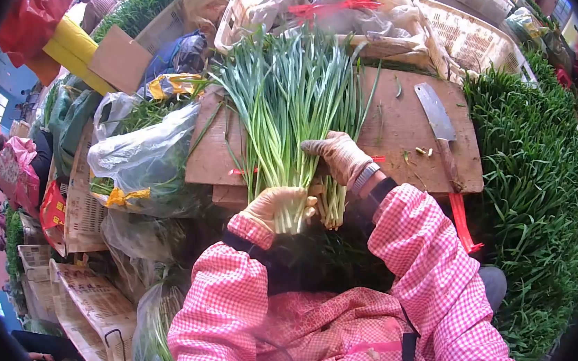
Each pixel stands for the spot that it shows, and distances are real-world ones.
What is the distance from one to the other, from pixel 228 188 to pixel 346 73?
0.390 meters

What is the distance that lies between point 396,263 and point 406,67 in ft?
1.718

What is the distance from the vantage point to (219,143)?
484mm

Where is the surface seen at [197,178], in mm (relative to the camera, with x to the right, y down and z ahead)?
(-218, -2, 473)

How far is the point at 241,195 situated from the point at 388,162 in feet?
1.071

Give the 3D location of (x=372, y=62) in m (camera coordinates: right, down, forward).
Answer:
(0.228, -0.321, 0.483)

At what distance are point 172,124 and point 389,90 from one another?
21.04 inches

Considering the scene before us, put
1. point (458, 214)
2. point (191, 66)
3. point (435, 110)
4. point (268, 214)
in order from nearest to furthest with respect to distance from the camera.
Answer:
point (268, 214)
point (458, 214)
point (435, 110)
point (191, 66)

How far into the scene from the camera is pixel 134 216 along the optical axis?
2.196ft

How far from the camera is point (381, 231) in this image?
0.250 meters

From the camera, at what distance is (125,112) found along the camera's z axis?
54.3cm

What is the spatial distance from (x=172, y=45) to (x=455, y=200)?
1050 mm

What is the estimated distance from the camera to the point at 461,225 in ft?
1.220

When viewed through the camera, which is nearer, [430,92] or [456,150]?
[456,150]

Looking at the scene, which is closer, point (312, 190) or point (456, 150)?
point (312, 190)

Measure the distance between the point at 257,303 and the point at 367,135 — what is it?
15.27 inches

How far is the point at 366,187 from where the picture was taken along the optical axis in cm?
28.5

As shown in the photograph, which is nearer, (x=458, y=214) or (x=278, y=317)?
(x=278, y=317)

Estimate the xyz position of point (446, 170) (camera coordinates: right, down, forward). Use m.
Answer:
(0.353, -0.019, 0.382)

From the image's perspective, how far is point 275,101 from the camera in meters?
0.418

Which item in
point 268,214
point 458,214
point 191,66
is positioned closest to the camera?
point 268,214

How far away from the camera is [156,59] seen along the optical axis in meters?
0.615

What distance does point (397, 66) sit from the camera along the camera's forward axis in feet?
1.550
